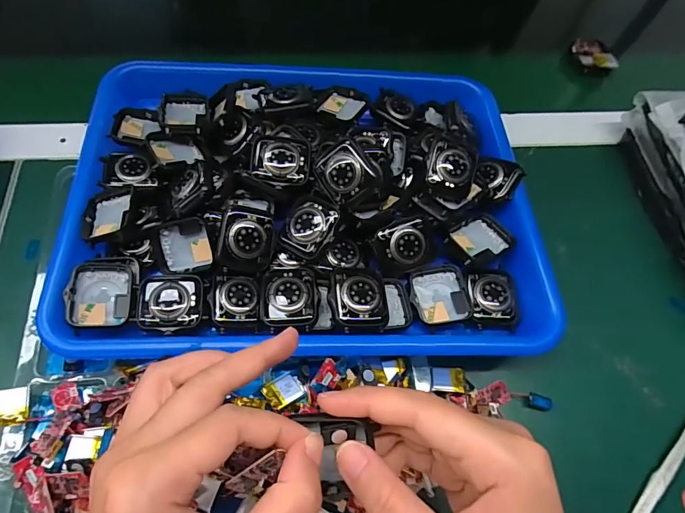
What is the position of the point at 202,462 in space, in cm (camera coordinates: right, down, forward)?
(-5.0, 7.3, 14.2)

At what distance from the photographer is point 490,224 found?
1.034 ft

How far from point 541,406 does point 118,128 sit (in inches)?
14.10

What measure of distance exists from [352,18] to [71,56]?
3.234ft

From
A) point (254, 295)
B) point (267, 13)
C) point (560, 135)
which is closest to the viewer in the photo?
point (254, 295)

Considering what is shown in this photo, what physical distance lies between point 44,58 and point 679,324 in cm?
168.6

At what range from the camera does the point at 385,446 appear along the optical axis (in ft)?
0.660

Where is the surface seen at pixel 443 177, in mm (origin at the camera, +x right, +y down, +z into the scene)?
(70, -56, 301)

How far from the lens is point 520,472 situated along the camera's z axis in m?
0.155

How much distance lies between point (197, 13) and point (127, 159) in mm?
930

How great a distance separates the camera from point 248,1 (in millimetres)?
1020

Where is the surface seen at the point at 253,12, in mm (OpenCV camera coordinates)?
(-230, -623, 1037)

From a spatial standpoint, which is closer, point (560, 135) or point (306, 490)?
point (306, 490)

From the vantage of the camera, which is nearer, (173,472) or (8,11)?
(173,472)

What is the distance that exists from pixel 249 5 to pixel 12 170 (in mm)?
911

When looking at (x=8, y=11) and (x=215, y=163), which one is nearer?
(x=215, y=163)

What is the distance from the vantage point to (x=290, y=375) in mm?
259

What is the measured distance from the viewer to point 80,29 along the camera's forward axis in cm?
131.9

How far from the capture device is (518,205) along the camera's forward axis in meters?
0.315

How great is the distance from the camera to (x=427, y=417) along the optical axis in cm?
16.6

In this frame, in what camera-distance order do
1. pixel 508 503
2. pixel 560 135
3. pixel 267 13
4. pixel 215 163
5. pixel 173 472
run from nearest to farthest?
pixel 173 472, pixel 508 503, pixel 215 163, pixel 560 135, pixel 267 13

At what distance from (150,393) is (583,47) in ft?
1.725

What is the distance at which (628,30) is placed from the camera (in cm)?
83.3
